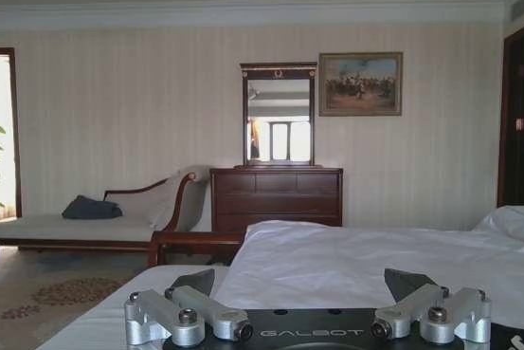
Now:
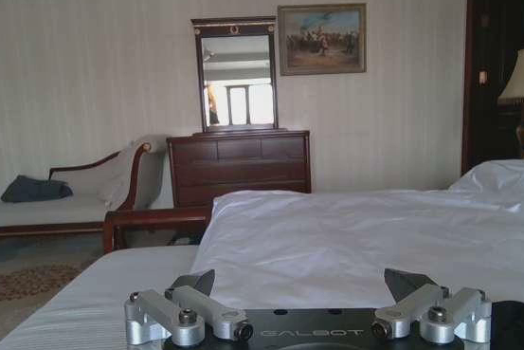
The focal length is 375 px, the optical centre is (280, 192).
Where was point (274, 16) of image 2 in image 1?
[315, 62]
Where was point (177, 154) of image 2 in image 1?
[218, 184]
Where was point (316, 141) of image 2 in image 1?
[349, 179]
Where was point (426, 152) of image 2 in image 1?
[460, 195]
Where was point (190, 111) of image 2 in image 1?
[233, 145]
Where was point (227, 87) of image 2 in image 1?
[270, 123]
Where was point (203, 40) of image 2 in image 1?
[249, 81]
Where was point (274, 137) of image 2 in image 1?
[309, 173]
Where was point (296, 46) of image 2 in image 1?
[334, 90]
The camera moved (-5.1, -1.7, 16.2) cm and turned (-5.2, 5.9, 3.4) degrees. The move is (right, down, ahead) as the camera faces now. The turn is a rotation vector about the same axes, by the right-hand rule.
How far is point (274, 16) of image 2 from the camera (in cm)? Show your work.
Match in image 1: (315, 62)
Lens distortion: small
Corrected for the turn = (315, 62) rotated by (5.2, -5.9, -3.4) degrees = (268, 22)
Disparity in x = 268 − 274 = -6 px, too small to triangulate
Depth by eye ≈ 322.9 cm
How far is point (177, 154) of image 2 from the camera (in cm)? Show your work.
Match in image 1: (218, 184)
Lens distortion: small
Corrected for the turn = (218, 184) rotated by (5.2, -5.9, -3.4) degrees = (176, 154)
Disparity in x = 176 − 177 = -1 px, too small to triangulate
Depth by eye ≈ 296.4 cm
